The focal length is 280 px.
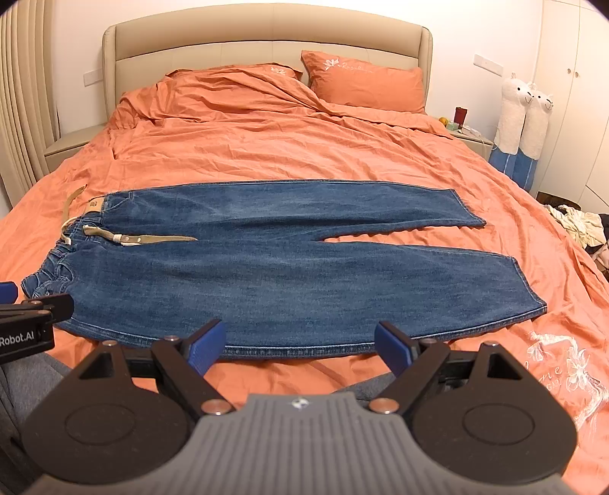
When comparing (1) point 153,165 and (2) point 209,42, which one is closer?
(1) point 153,165

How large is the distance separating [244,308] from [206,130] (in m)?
0.755

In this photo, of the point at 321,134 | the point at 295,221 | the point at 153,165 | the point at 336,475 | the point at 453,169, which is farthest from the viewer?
the point at 321,134

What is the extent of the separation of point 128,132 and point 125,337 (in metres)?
0.989

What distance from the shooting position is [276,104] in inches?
42.63

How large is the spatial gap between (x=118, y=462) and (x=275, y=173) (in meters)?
0.704

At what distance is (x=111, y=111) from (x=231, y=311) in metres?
1.585

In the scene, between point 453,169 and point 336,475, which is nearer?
point 336,475

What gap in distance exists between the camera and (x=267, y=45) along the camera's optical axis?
47.23 inches

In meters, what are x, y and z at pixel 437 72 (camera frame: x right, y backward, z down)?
(0.868, -1.431, -1.199)

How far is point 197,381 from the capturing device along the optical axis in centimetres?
6.5

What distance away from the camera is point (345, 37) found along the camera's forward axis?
122.4cm

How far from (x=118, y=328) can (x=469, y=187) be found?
91.0 centimetres

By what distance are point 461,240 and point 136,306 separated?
640mm

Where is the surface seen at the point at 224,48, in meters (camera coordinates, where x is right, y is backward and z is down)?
(-0.432, -1.161, -1.097)

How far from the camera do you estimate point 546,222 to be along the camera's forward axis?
0.639 metres

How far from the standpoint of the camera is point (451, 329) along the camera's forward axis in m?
0.378

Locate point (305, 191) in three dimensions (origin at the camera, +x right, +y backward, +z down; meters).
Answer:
(0.000, -0.630, -0.144)

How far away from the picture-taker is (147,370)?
76 millimetres

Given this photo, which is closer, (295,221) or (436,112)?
(295,221)

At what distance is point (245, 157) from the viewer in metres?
0.759

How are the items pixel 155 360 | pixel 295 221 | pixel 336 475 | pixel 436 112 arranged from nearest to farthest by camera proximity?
pixel 336 475, pixel 155 360, pixel 295 221, pixel 436 112

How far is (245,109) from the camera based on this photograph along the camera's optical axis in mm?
1051
